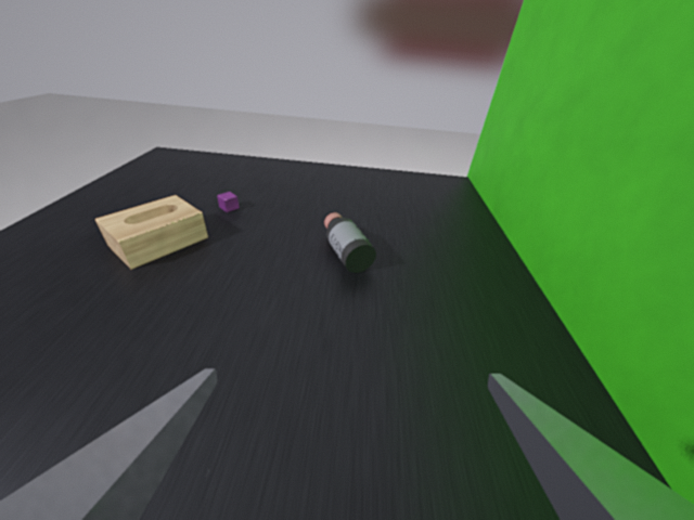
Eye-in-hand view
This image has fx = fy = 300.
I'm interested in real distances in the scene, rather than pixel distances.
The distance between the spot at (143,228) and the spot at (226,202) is 14.8 cm.
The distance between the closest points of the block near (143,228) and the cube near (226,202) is 6.4 cm.
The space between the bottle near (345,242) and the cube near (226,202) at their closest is 17.3 cm.
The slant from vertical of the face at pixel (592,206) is 0°.
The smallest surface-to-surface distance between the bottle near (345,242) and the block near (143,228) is 18.2 cm.
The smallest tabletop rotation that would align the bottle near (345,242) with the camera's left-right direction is 67°.
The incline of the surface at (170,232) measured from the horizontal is 90°.
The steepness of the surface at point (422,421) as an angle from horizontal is 0°.
